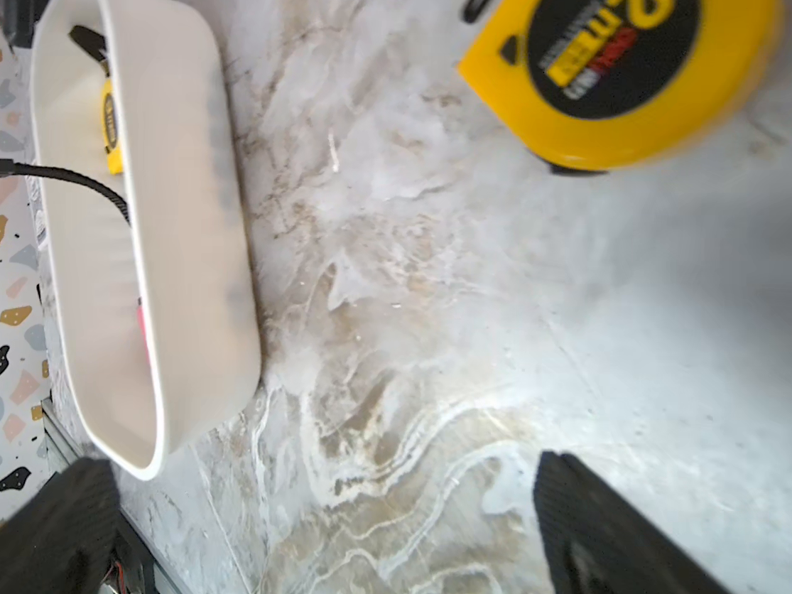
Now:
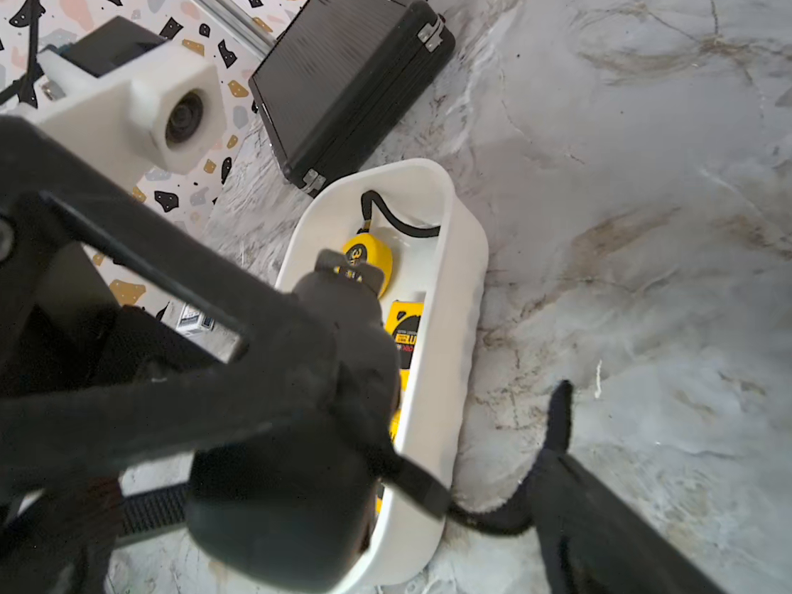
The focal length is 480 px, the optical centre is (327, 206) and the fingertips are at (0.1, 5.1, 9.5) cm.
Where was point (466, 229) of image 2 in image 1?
[164, 28]
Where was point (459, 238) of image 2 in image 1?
[144, 45]
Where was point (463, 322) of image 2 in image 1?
[195, 139]
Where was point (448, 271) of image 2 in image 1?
[134, 88]
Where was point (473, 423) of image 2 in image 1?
[257, 240]
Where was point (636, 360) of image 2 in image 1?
[357, 113]
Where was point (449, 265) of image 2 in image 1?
[134, 80]
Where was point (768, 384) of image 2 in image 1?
[462, 88]
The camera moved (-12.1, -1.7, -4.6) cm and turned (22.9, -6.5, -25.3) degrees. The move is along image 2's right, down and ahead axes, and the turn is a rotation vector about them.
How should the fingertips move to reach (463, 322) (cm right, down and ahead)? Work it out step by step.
Match in image 1: (195, 139)
Lens distortion: small
With the camera's turn undone = (195, 139) rotated by (-22.9, 6.5, 25.3) degrees = (249, 289)
Parallax in x = 249 − 463 = -214 px
Pixels from centre = 249 − 327 = -78 px
Depth = (focal length × move right − pixels from centre × move ahead) ÷ parallax = (480 × (-12.1) − (-78) × (-4.6)) ÷ (-214) = (-5808 − 358.8) ÷ (-214) = -6166.8 ÷ (-214) = 28.8 cm
Right of the camera ≈ 8.2 cm
Down from the camera ≈ 6.5 cm
Offset = (right, down, depth) − fingertips = (8.2, 6.5, 28.8) − (0.1, 5.1, 9.5) = (8.1, 1.4, 19.3) cm
Would closing now pinch that exact spot? no
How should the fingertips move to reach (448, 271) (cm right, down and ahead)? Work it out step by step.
Match in image 1: (134, 88)
Lens distortion: small
With the camera's turn undone = (134, 88) rotated by (-22.9, 6.5, 25.3) degrees = (223, 223)
Parallax in x = 223 − 448 = -225 px
Pixels from centre = 223 − 327 = -104 px
Depth = (focal length × move right − pixels from centre × move ahead) ÷ parallax = (480 × (-12.1) − (-104) × (-4.6)) ÷ (-225) = (-5808 − 478.4) ÷ (-225) = -6286.4 ÷ (-225) = 27.9 cm
Right of the camera ≈ 7.1 cm
Down from the camera ≈ 3.6 cm
Offset = (right, down, depth) − fingertips = (7.1, 3.6, 27.9) − (0.1, 5.1, 9.5) = (7.0, -1.5, 18.4) cm
Would closing now pinch that exact spot? no
